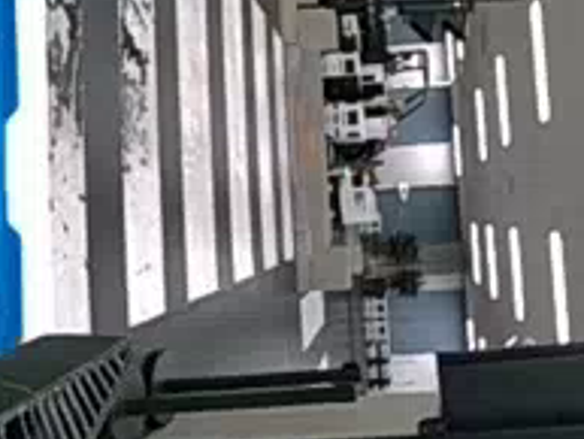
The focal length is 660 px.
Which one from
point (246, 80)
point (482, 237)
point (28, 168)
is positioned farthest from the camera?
point (482, 237)

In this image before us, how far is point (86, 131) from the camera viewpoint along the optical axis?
2428 mm

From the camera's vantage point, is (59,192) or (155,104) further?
(155,104)

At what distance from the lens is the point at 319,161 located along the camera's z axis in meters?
7.651

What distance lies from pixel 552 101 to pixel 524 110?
44.49 inches

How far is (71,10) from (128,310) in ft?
3.834

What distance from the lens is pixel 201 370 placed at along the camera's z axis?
3.645 meters

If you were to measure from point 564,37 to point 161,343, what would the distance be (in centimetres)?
461.2

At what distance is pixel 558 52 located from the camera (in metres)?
5.883

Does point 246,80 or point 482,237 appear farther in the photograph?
point 482,237

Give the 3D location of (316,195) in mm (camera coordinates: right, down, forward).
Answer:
(301, -290, 7566)

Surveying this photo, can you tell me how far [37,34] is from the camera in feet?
2.160

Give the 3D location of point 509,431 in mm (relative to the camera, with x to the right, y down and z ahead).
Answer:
(542, 523, 1611)

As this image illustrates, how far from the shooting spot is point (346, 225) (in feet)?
32.370

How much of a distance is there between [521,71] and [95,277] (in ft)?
20.568

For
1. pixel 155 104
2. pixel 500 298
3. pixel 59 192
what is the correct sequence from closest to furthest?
1. pixel 59 192
2. pixel 155 104
3. pixel 500 298

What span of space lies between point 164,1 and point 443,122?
32.693 ft

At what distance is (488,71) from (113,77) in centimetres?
795.1

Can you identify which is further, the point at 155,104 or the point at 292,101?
the point at 292,101

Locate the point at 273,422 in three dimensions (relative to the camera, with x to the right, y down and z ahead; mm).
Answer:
(-63, 842, 2841)

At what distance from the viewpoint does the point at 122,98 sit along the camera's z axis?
273.0 cm

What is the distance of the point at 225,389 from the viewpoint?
2.828 meters

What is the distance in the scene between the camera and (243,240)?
4.674m
